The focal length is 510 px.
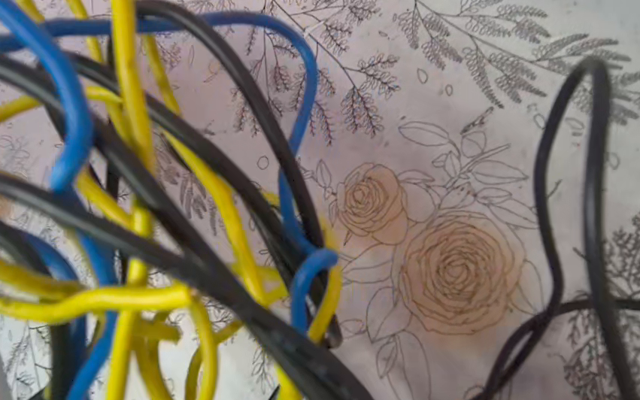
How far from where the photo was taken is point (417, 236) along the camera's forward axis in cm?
17.4

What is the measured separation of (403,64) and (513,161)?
0.196 feet

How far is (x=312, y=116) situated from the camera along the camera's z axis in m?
0.214

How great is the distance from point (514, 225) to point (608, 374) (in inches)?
1.79

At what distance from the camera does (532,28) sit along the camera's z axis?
180 mm

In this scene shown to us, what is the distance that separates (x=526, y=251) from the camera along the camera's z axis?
156 mm

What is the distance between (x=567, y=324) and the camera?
0.145 metres

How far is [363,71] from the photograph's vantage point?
0.210m

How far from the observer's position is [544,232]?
0.510ft

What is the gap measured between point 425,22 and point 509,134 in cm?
6.0

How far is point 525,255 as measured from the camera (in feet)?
0.511

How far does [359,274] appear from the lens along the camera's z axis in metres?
0.180

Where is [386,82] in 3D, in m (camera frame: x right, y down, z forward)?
(0.026, -0.044, 0.202)

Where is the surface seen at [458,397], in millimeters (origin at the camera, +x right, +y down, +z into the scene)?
(40, 54, 151)

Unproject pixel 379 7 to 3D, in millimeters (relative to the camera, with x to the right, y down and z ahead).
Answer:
(25, -78, 218)

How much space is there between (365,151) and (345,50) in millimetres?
49
